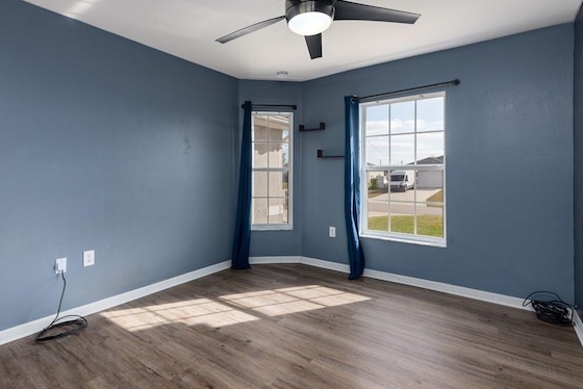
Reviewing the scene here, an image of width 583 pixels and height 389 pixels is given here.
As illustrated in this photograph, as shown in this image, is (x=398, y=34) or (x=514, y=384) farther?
(x=398, y=34)

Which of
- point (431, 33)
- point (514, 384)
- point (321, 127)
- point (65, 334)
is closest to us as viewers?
point (514, 384)

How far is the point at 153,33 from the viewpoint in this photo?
277cm

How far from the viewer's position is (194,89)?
11.7 ft

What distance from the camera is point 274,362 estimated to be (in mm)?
2061

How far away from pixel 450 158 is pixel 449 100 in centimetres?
60

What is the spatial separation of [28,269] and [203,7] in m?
2.41

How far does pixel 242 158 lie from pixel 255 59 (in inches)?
48.1

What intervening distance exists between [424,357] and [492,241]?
1.52 metres

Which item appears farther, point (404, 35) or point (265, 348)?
point (404, 35)

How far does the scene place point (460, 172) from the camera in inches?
127

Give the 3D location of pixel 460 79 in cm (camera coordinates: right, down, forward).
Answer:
(169, -116, 317)

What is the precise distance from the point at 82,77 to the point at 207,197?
70.4 inches

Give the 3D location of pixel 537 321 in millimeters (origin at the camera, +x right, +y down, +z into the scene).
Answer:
(2006, 1039, 2673)

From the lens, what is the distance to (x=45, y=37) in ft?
7.63

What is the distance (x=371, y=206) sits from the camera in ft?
12.9

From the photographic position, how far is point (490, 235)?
308 centimetres

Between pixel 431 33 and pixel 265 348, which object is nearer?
pixel 265 348

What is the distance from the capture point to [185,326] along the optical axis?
98.7 inches

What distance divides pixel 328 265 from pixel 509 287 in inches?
75.1

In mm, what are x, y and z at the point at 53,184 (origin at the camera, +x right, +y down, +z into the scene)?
(-1913, -81, 2412)

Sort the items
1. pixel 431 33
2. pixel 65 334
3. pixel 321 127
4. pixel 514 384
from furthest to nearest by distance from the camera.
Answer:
1. pixel 321 127
2. pixel 431 33
3. pixel 65 334
4. pixel 514 384

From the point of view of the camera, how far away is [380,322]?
2633mm
